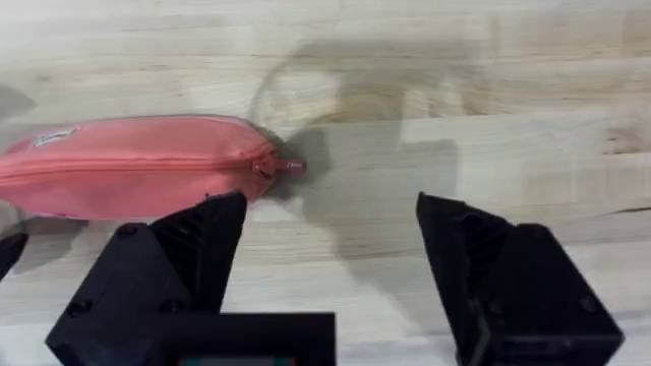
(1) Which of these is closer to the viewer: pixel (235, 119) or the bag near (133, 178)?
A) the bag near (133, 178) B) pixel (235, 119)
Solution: A
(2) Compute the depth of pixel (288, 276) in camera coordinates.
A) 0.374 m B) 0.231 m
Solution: A
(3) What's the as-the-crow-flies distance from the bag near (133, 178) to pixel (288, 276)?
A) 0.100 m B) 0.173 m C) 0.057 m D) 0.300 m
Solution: B
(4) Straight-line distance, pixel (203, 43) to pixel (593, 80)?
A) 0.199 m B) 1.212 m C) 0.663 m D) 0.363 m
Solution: D
